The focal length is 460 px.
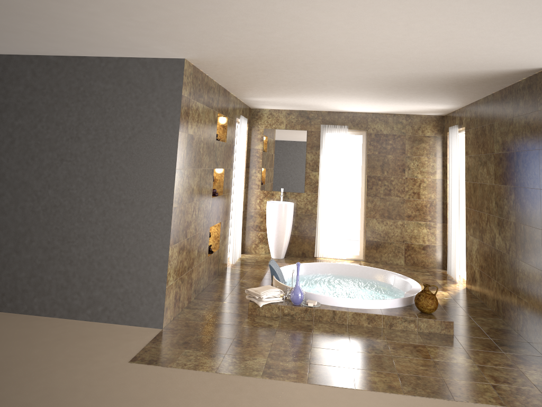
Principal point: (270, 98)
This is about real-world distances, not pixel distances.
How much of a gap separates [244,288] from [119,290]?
6.07 feet

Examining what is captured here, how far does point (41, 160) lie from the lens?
4.52 meters

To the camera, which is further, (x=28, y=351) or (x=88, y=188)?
(x=88, y=188)

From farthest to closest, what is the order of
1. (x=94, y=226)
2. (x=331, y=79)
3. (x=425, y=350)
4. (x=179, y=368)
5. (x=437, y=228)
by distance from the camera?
(x=437, y=228)
(x=331, y=79)
(x=94, y=226)
(x=425, y=350)
(x=179, y=368)

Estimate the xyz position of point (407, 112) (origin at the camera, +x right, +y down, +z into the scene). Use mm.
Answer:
(2283, 242, 7663)

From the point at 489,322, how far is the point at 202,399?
3.34m

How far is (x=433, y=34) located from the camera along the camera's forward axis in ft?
10.8

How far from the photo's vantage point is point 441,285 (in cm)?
627

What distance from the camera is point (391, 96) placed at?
6.11m

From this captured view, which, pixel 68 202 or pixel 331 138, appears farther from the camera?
pixel 331 138

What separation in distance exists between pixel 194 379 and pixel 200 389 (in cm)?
16

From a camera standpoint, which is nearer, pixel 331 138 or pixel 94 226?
pixel 94 226

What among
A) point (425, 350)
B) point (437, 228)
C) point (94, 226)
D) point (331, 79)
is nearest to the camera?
point (425, 350)

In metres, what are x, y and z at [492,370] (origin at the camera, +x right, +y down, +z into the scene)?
(1.75, 2.15, 3.62)

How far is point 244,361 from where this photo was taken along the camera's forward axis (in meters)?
3.54

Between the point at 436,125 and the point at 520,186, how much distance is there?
3.25 m

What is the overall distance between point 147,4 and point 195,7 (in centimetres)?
31

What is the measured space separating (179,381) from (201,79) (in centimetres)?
289

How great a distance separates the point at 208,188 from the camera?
551 centimetres

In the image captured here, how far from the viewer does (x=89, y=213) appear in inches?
172

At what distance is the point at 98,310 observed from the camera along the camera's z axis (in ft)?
13.9

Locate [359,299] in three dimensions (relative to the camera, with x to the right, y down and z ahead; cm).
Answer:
(90, 205, 465)

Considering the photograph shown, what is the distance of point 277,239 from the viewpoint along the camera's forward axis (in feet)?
24.4
